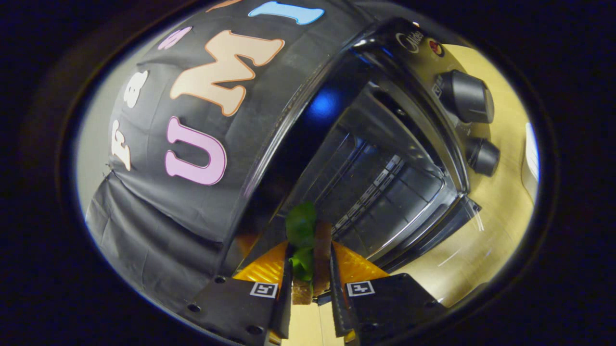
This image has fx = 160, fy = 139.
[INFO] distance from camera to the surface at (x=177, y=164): 47 cm
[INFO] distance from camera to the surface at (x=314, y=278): 10 cm
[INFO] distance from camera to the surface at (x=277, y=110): 45 cm
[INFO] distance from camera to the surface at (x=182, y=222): 56 cm
